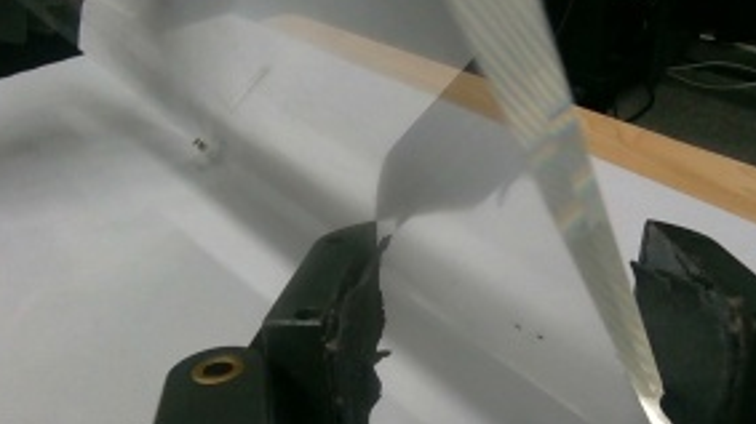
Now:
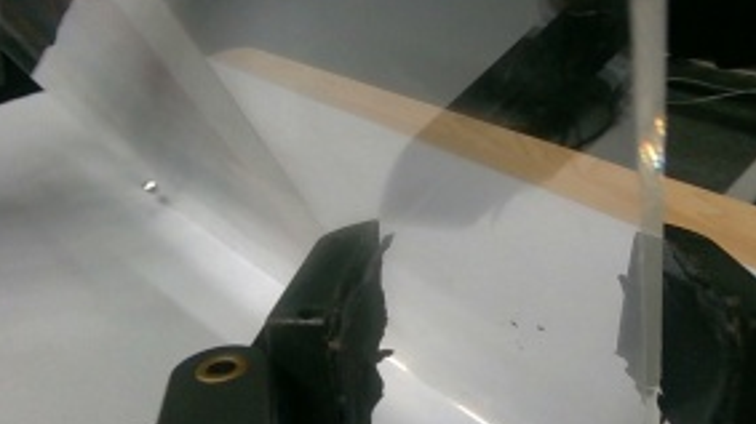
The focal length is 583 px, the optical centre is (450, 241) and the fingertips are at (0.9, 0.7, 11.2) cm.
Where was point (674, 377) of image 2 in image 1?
[753, 313]
